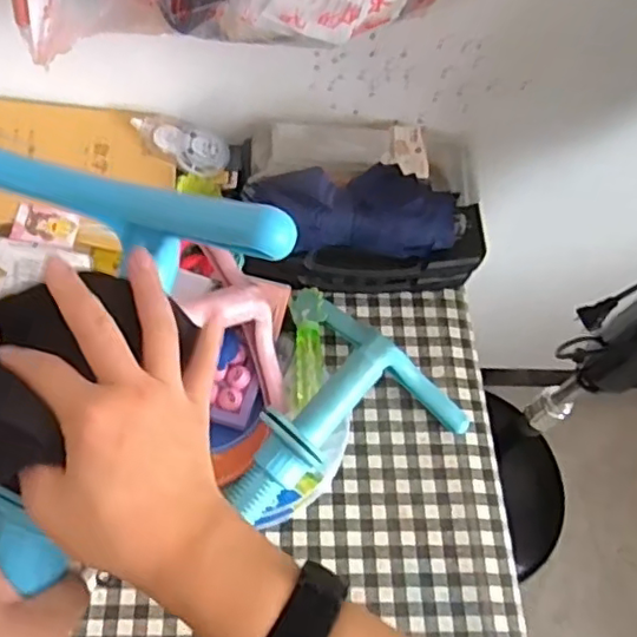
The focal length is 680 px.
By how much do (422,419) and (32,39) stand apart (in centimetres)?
49.4

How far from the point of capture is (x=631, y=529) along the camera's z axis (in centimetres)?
135.0

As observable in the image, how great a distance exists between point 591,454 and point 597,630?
1.032ft

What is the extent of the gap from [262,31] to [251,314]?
0.24 meters

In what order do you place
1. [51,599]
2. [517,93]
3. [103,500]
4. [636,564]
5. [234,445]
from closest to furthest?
[103,500]
[51,599]
[234,445]
[517,93]
[636,564]

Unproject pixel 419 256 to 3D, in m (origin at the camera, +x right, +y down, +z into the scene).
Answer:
(0.104, -0.065, 0.715)

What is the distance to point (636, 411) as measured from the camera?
141.8 centimetres

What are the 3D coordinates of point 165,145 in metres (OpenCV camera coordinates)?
(-0.163, -0.184, 0.714)

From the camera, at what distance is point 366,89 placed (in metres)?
0.73

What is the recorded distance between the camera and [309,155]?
0.72 m

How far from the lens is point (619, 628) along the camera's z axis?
4.317 feet

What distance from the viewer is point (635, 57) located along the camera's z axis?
70.7 cm

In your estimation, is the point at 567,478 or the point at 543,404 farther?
the point at 567,478

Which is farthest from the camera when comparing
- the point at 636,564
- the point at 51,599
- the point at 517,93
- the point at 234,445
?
the point at 636,564

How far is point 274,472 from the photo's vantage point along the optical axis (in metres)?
0.61

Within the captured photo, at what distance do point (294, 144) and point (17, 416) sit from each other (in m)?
0.50

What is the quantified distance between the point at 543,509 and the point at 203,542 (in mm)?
1228

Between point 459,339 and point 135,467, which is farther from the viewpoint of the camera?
point 459,339

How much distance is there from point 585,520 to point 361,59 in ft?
3.40

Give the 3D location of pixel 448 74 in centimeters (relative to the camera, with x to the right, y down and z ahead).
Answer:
(13.7, -25.6, 71.4)

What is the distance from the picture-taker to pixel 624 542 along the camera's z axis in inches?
52.83

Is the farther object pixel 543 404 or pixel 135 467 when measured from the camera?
pixel 543 404

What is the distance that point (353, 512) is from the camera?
2.149 feet
